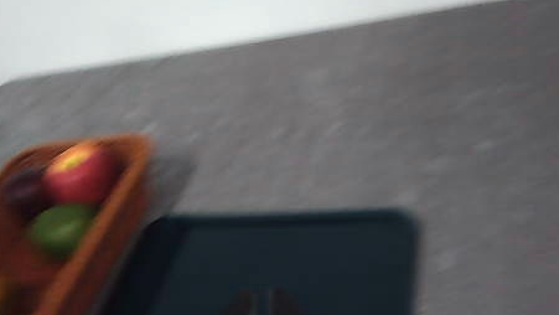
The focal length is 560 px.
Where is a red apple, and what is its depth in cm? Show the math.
Location: (82, 175)
Edges: (46, 171), (117, 174)
Size in pixels = √((117 − 46)² + (174 − 171)²) = 71 px
Actual size ≈ 6.9 cm
Depth = focal length × actual size / size in pixels = 560 × 6.9 / 71 = 54.4 cm
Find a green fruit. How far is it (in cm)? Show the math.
Location: (57, 231)
Edges: (44, 251), (74, 203)
Size in pixels = √((74 − 44)² + (251 − 203)²) = 57 px
Actual size ≈ 5.1 cm
Depth = focal length × actual size / size in pixels = 560 × 5.1 / 57 = 50.1 cm
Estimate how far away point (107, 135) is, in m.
0.741
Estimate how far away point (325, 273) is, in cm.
44.6
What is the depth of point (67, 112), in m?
0.837
